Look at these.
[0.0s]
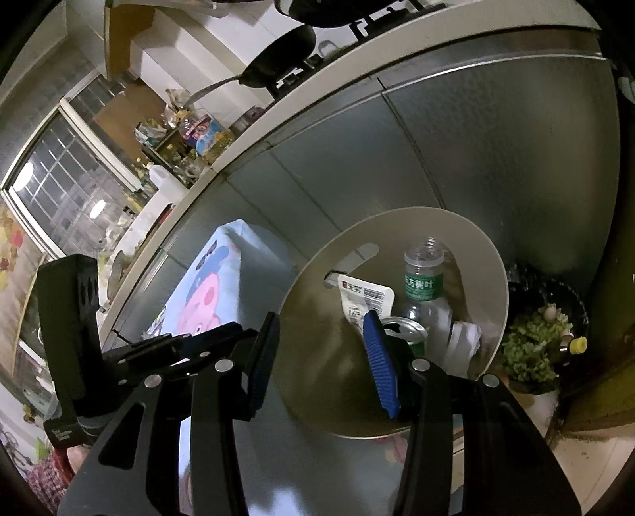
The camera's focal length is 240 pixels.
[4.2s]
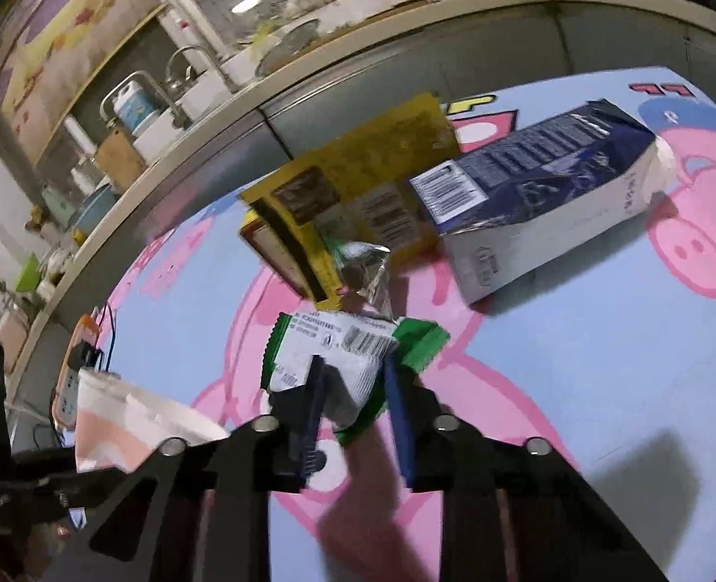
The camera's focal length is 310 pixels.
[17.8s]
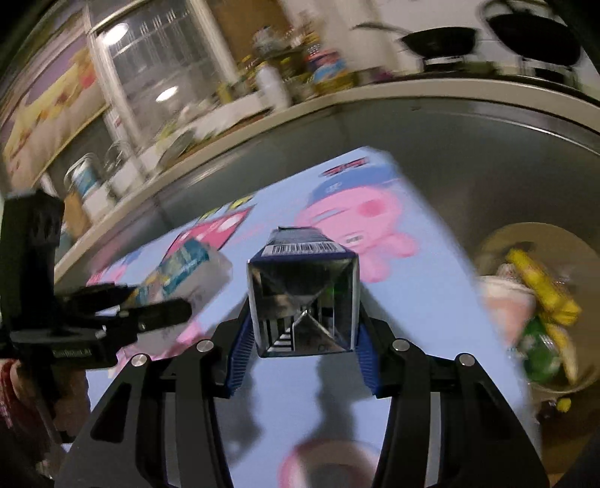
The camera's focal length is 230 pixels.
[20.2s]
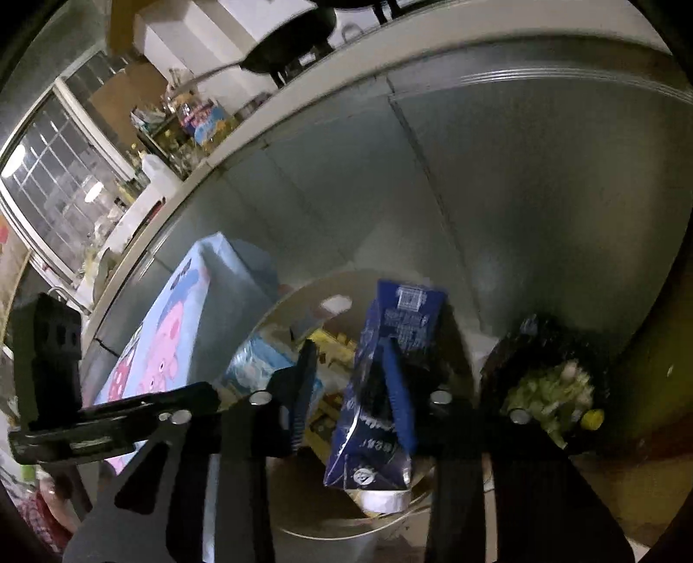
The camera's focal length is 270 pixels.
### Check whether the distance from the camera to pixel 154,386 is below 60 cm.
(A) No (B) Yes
B

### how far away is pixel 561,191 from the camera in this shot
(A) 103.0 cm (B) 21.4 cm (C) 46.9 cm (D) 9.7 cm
B

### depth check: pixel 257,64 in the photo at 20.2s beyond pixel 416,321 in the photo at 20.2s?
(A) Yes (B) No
A

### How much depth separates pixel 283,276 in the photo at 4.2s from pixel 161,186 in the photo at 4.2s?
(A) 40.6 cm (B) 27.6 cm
A

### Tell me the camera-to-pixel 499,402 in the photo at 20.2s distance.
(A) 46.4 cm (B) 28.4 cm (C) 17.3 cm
A

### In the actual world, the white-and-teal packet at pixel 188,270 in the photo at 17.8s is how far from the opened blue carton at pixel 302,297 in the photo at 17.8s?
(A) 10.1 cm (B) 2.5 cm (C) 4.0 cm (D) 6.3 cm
A

